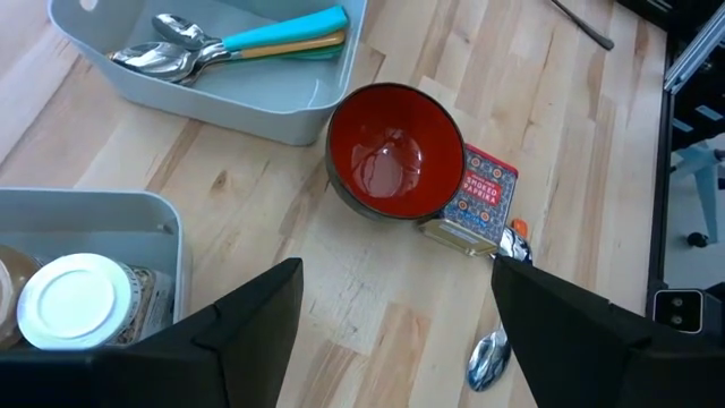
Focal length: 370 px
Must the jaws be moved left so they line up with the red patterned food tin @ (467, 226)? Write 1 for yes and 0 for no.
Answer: 0
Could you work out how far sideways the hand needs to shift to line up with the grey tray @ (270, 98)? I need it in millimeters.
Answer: Roughly 98mm left for the grey tray @ (270, 98).
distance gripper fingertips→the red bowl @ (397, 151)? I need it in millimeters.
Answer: 220mm in a straight line.
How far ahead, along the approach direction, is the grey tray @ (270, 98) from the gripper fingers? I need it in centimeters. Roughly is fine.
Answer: 25cm ahead.
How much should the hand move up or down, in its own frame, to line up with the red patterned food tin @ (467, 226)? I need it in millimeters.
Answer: Move 63mm down.
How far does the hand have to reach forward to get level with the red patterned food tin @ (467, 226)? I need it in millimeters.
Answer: Approximately 185mm.
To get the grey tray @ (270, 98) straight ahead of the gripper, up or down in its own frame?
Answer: You'd move up.
